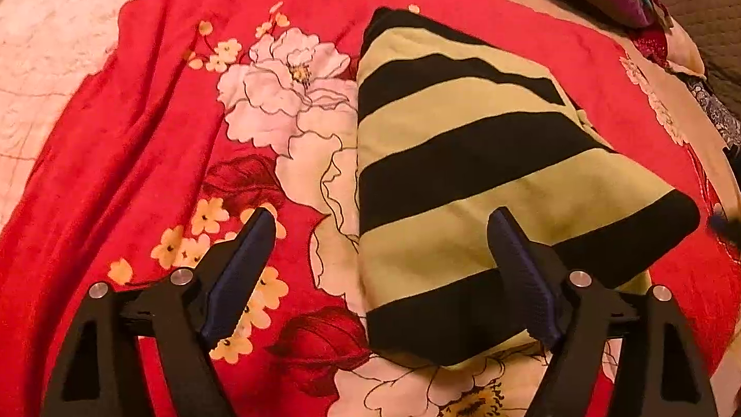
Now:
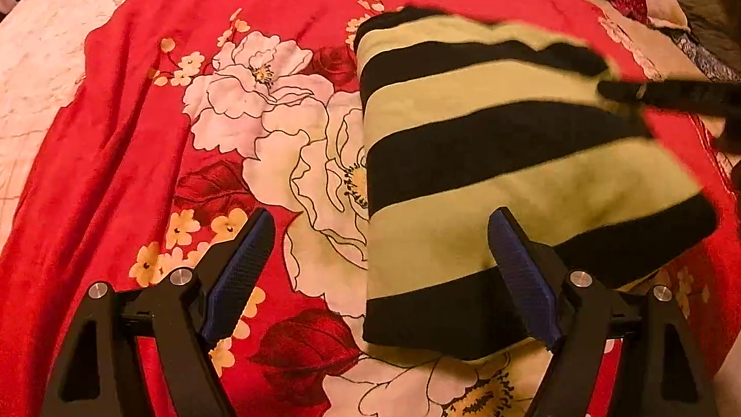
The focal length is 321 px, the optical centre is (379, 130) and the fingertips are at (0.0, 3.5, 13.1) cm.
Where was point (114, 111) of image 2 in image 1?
[144, 87]
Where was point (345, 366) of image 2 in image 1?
[357, 363]
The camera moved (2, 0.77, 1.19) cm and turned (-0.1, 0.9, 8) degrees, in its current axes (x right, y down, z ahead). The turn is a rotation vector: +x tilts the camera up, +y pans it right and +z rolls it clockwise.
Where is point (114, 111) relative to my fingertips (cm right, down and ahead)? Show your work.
In image 1: (144, 87)
Lens distortion: too large to triangulate
Estimated depth: about 20.0 cm
Right of the camera: about -22.3 cm
Down from the camera: about -1.7 cm
Offset = (right, down, depth) - fingertips = (-22.3, -1.7, 20.0) - (0.0, 3.5, 13.1) = (-22.3, -5.2, 6.9) cm
Between the fingers? no
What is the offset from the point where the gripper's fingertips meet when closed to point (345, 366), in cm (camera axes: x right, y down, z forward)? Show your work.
In image 1: (357, 363)
Lens distortion: too large to triangulate
Estimated depth: about 12.7 cm
Right of the camera: about -1.7 cm
Down from the camera: about 11.7 cm
Offset = (right, down, depth) - fingertips = (-1.7, 11.7, 12.7) - (0.0, 3.5, 13.1) = (-1.7, 8.2, -0.4) cm
Between the fingers? no
